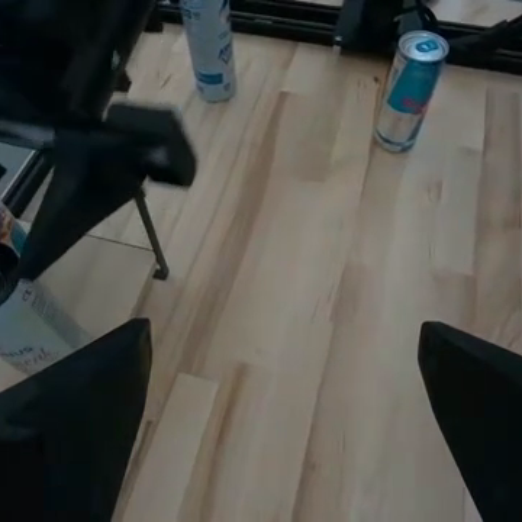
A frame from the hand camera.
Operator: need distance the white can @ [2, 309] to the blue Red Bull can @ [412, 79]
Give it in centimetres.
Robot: ~46.0 centimetres
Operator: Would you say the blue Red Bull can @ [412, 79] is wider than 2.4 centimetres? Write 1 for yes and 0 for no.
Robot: 1
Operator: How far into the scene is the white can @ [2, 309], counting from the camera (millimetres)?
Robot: The camera is 280 millimetres from the white can @ [2, 309].
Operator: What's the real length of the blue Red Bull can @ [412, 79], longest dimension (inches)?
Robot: I'd put the blue Red Bull can @ [412, 79] at 5.5 inches.
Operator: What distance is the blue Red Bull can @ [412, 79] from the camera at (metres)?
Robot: About 0.512 metres.
